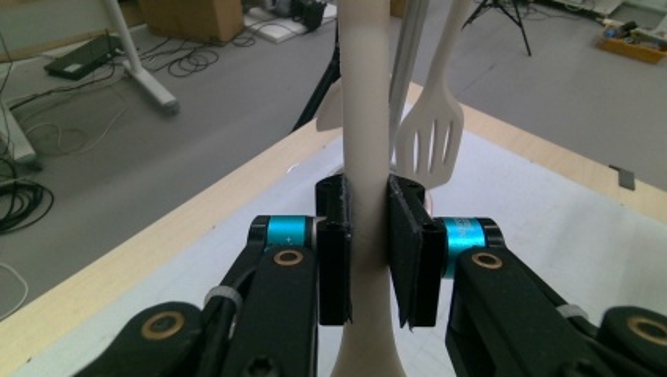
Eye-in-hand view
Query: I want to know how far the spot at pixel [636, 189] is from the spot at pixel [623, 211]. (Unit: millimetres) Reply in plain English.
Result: The vector from the spot at pixel [636, 189] to the spot at pixel [623, 211] has a length of 88 millimetres.
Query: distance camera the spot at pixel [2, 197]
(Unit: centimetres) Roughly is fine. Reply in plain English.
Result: The camera sees the spot at pixel [2, 197] at a depth of 121 centimetres.
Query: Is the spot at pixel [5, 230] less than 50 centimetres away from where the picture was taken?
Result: No.
